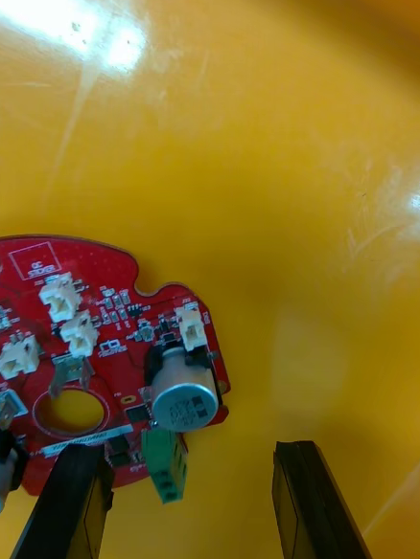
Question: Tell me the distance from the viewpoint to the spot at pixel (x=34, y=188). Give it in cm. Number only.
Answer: 9.1

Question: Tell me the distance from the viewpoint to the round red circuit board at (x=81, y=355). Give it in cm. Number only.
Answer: 9.6

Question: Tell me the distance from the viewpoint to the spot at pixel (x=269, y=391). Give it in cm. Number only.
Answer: 11.9

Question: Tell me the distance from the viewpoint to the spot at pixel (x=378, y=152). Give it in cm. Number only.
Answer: 9.8

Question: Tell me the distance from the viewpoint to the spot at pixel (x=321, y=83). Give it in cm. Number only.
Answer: 9.1

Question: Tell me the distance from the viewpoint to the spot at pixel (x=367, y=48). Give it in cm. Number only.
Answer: 9.0

